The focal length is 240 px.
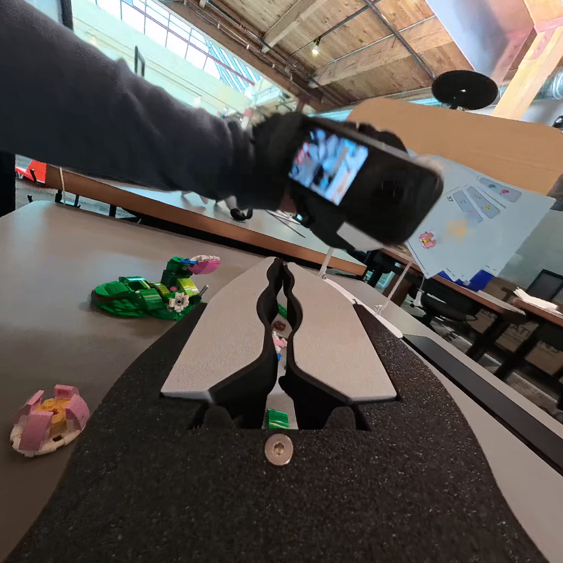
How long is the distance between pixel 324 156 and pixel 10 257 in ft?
1.009

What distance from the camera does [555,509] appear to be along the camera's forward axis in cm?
21.6

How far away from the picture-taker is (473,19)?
1.841 metres

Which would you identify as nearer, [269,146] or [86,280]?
[269,146]

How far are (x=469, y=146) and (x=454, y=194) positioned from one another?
0.308ft

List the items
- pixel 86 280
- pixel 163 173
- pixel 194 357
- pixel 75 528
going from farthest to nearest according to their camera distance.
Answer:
pixel 86 280, pixel 163 173, pixel 194 357, pixel 75 528

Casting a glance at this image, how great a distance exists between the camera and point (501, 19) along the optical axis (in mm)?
2033

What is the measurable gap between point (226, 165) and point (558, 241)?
13.504 feet

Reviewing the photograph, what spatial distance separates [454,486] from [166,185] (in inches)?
9.44

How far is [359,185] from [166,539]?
0.494ft

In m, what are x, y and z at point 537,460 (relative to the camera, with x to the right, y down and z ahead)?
(0.285, 0.199, 0.270)

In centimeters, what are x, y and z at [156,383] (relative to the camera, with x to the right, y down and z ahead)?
(-3.4, 2.7, 6.6)

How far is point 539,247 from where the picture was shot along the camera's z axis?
9.466 feet

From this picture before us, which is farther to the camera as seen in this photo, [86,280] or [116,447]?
[86,280]

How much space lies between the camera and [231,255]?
496 mm

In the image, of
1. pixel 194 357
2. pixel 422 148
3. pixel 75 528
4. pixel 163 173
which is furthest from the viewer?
pixel 422 148

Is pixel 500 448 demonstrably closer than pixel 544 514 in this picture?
No

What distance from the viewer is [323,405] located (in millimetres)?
68

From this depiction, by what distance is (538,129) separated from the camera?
34.1 cm

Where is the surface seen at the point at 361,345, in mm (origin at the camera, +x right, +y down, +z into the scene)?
(26, 20, 77)

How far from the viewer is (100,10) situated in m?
4.170

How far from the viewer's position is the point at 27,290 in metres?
0.208

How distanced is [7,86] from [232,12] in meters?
6.702
